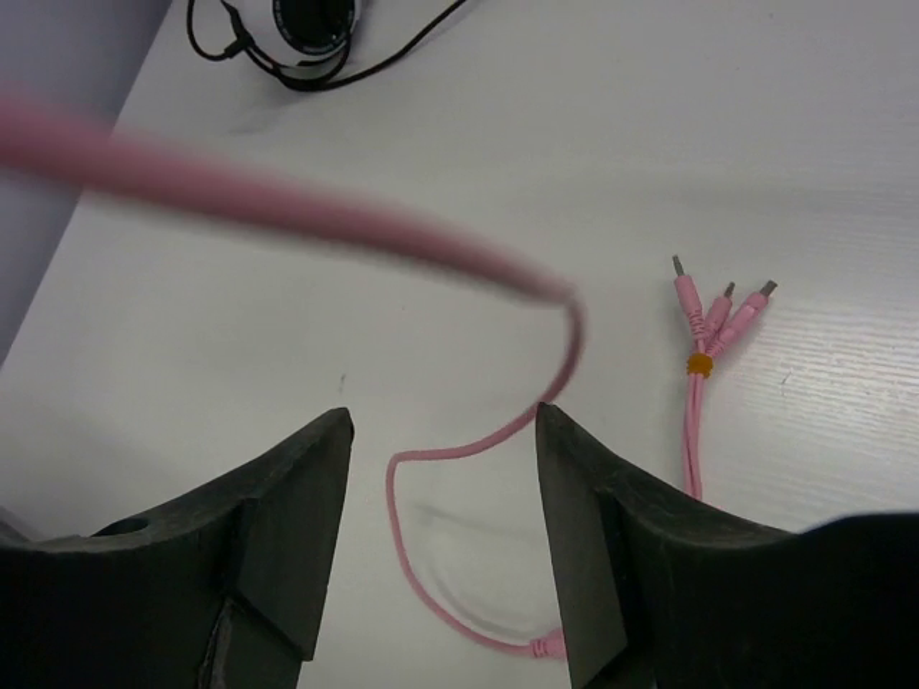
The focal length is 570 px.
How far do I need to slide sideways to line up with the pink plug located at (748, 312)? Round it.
Right by 14 cm

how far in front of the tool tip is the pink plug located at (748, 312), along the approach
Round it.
10 cm

